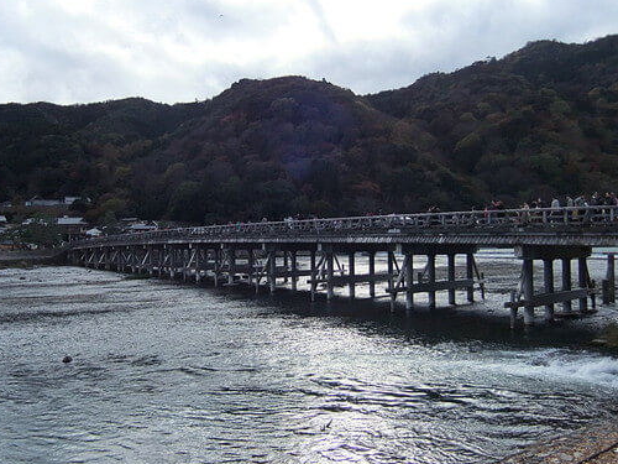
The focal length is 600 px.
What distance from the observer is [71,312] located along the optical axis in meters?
32.7

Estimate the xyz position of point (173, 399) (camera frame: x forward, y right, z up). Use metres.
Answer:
(15.13, -3.44, -4.24)

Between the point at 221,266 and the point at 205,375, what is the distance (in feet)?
103

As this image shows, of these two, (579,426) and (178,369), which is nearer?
(579,426)

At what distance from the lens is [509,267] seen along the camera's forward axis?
5349cm

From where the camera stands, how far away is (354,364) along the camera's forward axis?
18204 mm

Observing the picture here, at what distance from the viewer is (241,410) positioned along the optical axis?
45.9 feet

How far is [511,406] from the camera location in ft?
44.1

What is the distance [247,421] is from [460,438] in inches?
178

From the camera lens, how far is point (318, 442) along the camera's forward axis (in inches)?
467

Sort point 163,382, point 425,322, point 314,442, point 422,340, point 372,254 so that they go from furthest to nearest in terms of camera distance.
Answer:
1. point 372,254
2. point 425,322
3. point 422,340
4. point 163,382
5. point 314,442

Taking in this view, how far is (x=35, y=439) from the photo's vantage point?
489 inches

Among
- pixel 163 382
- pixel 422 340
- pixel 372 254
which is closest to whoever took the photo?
pixel 163 382

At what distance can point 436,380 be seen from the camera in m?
15.9

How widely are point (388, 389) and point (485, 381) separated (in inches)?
98.3

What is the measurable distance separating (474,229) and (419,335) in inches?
195

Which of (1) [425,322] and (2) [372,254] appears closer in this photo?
(1) [425,322]

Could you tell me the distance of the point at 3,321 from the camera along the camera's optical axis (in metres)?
29.8

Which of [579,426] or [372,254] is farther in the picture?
[372,254]

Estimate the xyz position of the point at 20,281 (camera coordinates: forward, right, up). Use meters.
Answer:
(54.43, -26.76, -4.60)

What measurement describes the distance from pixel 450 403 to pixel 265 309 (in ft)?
60.5

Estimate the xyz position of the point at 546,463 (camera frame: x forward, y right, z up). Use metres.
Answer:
(9.86, 3.82, -3.72)

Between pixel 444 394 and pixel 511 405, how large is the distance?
166 centimetres
